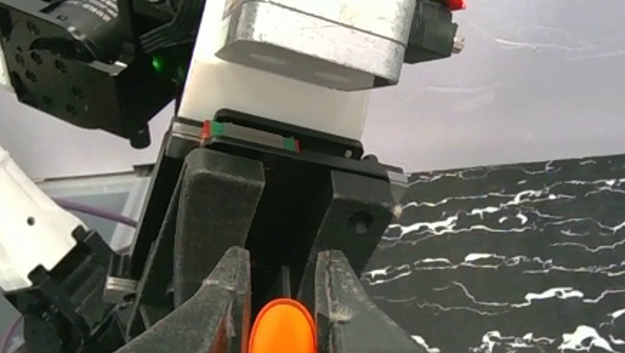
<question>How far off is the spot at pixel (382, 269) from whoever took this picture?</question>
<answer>24.7 inches</answer>
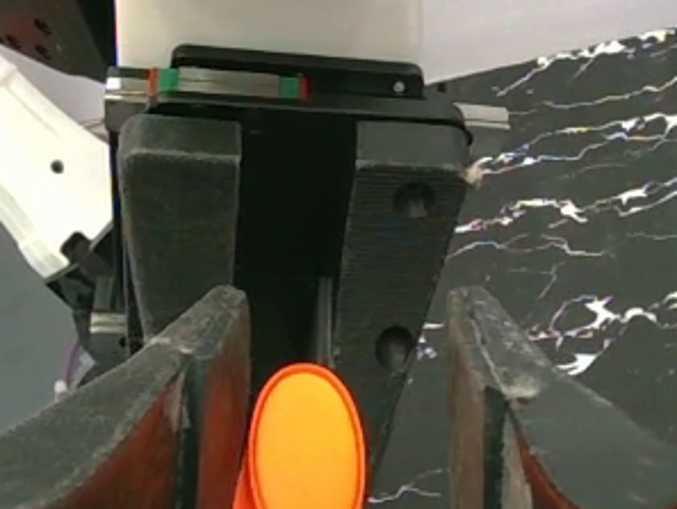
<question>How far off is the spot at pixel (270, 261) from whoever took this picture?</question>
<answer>8.3 inches</answer>
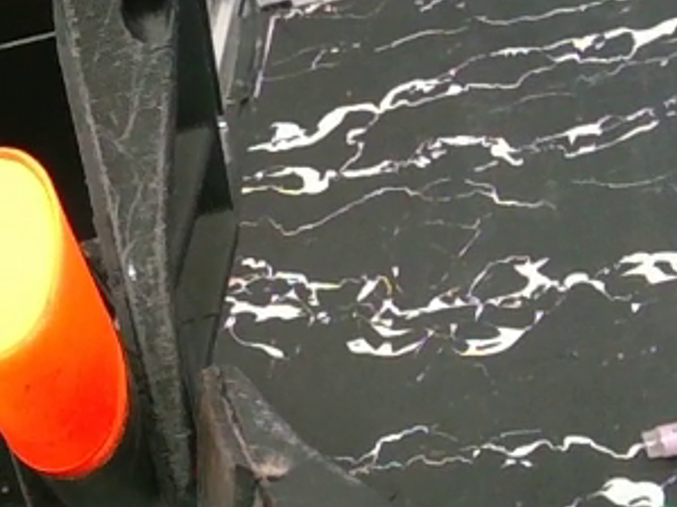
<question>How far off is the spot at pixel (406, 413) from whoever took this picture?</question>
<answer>17.3 inches</answer>
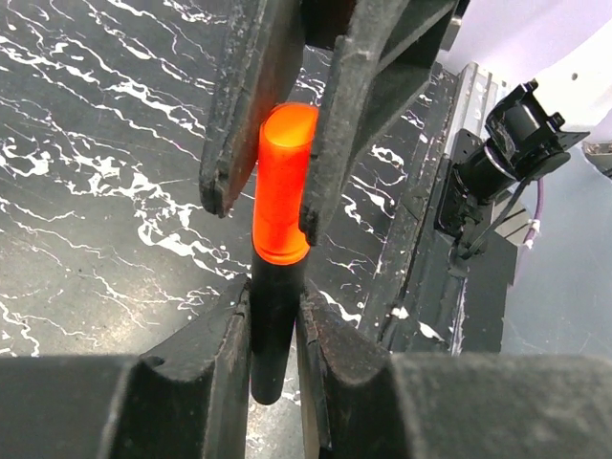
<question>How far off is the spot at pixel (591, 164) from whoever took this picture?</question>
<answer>28.5 inches</answer>
